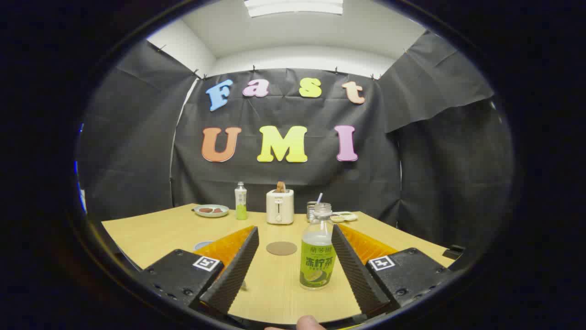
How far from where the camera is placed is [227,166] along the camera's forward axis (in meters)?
0.952

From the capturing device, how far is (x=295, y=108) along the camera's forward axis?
3.413 ft

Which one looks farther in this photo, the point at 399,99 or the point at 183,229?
the point at 399,99

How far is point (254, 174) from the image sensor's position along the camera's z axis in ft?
3.132

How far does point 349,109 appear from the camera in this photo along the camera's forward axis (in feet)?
3.411

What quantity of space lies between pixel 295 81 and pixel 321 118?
0.489m

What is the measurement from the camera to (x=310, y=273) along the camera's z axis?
18.0cm

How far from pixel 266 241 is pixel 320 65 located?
1.672 metres

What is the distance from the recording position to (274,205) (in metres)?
0.627

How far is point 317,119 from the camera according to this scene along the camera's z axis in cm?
103.3

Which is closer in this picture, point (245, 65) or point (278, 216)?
point (278, 216)

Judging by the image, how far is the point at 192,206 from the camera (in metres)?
0.722

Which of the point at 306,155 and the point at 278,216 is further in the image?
the point at 306,155

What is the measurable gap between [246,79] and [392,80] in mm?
1328

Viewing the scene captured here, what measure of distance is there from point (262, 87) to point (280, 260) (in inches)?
52.25

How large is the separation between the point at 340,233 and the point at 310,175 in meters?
0.843

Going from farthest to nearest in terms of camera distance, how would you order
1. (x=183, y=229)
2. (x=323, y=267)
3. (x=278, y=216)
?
(x=278, y=216), (x=183, y=229), (x=323, y=267)

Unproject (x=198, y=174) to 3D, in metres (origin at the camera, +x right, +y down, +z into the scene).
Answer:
(-0.734, 0.054, 0.918)

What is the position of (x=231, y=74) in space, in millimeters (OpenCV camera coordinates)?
(-675, -1099, 1093)

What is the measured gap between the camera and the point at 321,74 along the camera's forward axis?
1.101 meters

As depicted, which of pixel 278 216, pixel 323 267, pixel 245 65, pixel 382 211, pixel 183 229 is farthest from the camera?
pixel 245 65

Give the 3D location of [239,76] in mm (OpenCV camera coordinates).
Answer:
(-565, -1027, 1091)

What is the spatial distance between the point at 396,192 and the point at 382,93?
0.984 metres
